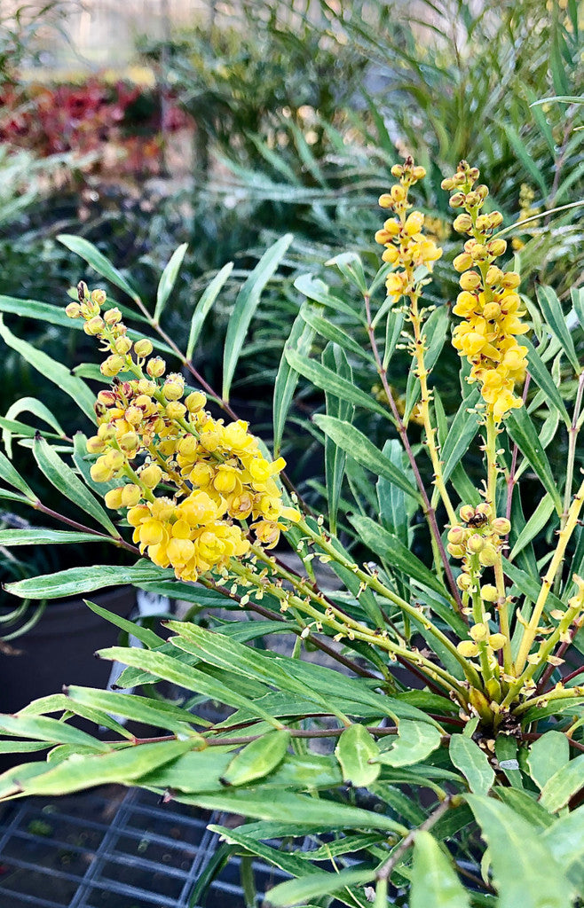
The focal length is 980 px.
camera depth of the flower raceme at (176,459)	18.0 in
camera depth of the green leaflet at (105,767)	14.2 in
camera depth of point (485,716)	20.9 in
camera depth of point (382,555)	21.4 in
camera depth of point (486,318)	18.6 in
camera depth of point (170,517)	16.7 in
